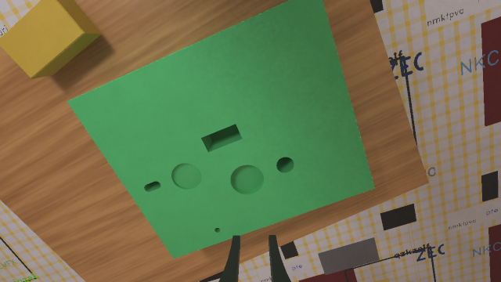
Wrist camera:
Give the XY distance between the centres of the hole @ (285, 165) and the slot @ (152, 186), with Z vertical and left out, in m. ~0.119 meters
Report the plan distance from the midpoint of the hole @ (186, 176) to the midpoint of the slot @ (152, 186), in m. ~0.032 meters
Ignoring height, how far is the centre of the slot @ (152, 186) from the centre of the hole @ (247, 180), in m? ~0.084 meters
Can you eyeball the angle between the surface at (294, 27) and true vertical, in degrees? ~90°
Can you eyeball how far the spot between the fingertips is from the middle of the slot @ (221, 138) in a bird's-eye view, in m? ~0.036 meters
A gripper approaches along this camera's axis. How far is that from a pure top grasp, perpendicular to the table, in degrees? ~21°
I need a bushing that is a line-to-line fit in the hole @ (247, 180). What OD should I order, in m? ~0.030 meters
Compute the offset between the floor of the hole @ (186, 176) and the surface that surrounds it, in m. ~0.003 meters
